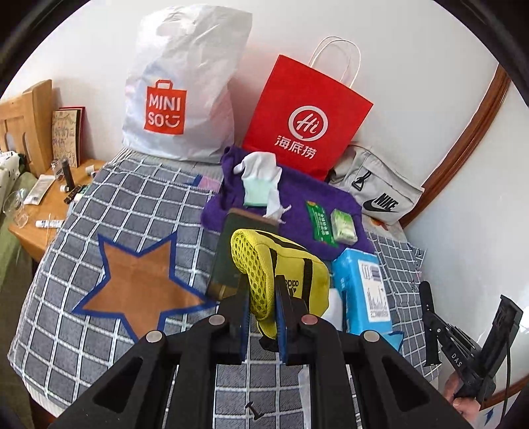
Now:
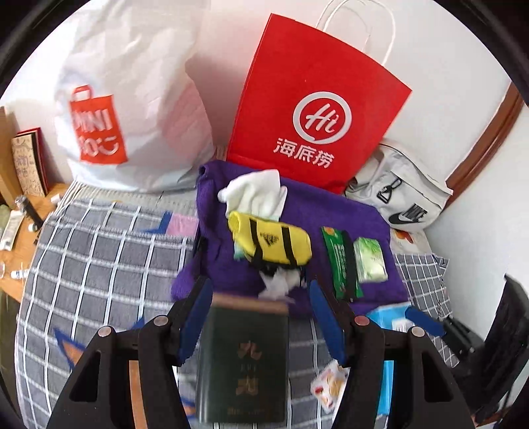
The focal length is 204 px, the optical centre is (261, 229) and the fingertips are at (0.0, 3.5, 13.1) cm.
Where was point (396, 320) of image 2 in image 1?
[362, 261]
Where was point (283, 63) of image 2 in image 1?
[285, 86]
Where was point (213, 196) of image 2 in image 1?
[232, 168]
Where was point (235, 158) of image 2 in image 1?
[248, 147]
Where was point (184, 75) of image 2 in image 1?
[226, 87]
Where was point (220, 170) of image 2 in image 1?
[238, 152]
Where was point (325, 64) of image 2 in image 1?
[312, 88]
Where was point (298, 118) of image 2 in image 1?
[292, 122]
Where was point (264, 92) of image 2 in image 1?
[272, 103]
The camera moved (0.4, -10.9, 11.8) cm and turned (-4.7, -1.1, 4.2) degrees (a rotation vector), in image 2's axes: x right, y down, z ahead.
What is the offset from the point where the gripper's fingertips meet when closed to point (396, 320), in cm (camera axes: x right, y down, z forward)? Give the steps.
Same point in image 1: (362, 261)
Lens distortion: too large to triangulate
Depth ≈ 21.3 cm
Right of the camera ≈ 18.6 cm
Down from the camera ≈ 12.5 cm
From the fingertips = (right, down, depth) - fingertips = (18.6, 12.5, 21.3) - (0.0, 3.5, 13.1) = (18.6, 9.0, 8.2) cm
Between the fingers? no
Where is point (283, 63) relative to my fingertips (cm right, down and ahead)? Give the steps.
Same point in image 1: (285, 86)
Lens distortion: too large to triangulate
Depth ≈ 18.1 cm
Right of the camera ≈ 2.6 cm
Down from the camera ≈ -19.8 cm
From the fingertips = (right, down, depth) - fingertips = (2.6, -19.8, 18.1) - (0.0, 3.5, 13.1) = (2.6, -23.3, 5.0) cm
Between the fingers? no
